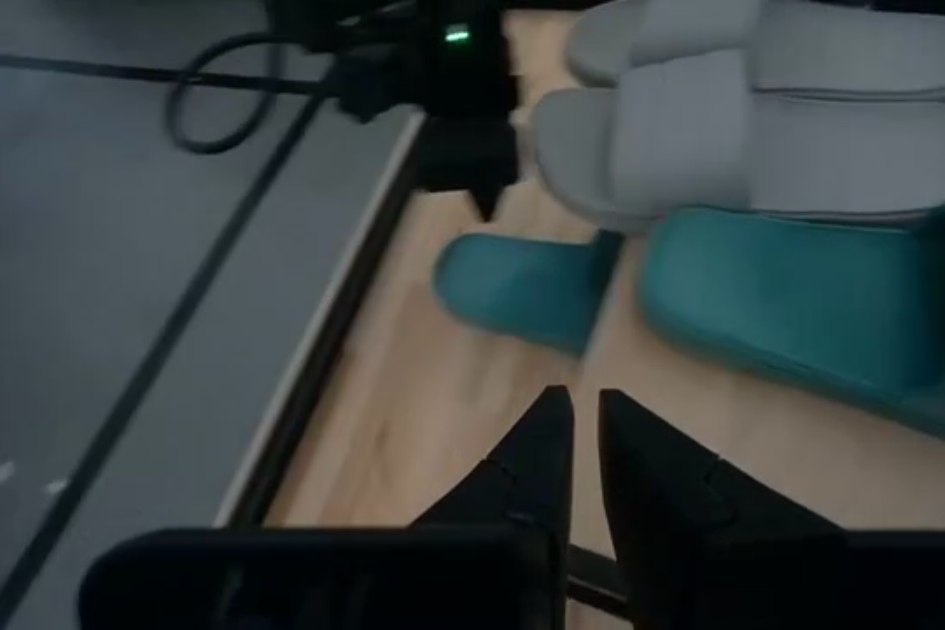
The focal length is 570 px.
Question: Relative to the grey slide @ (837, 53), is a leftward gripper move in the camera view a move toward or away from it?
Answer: away from

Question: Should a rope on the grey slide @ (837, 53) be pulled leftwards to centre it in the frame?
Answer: yes

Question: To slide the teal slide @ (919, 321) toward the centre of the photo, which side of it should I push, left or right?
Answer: right

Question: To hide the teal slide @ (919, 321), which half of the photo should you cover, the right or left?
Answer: right

